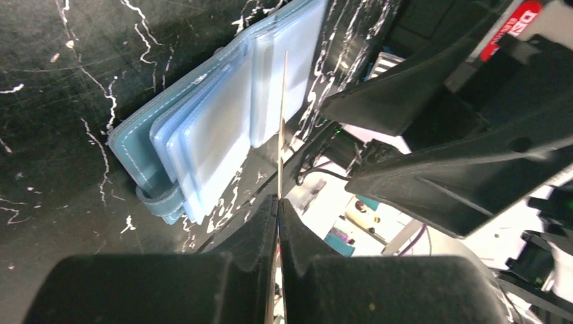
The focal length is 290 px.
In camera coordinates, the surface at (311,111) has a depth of 34.8 centimeters.
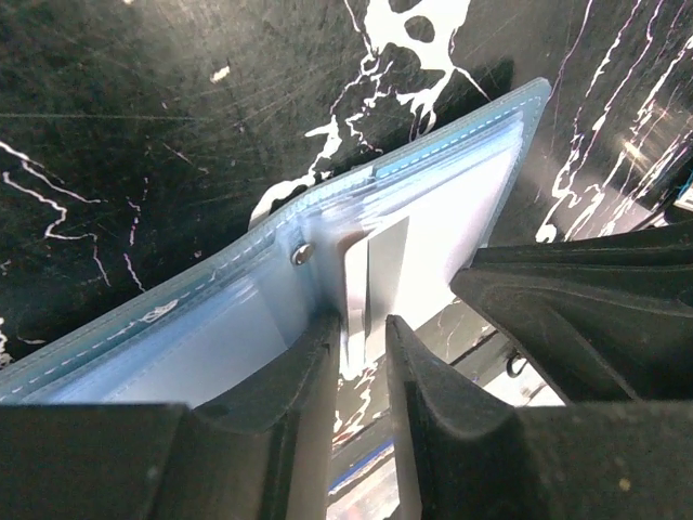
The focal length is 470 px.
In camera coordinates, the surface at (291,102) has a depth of 8.7 centimeters.
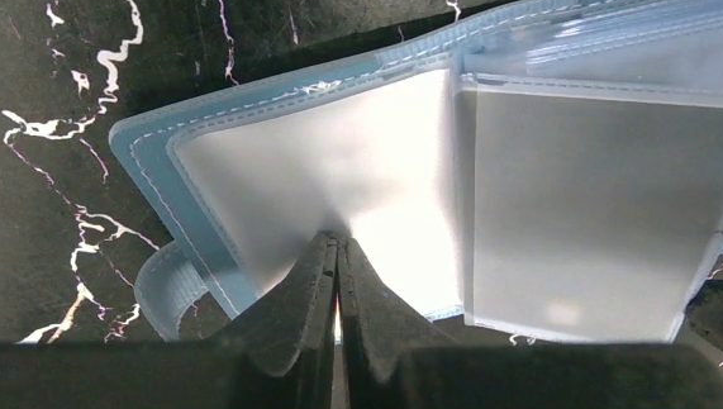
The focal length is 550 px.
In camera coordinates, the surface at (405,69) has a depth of 11.4 centimeters.
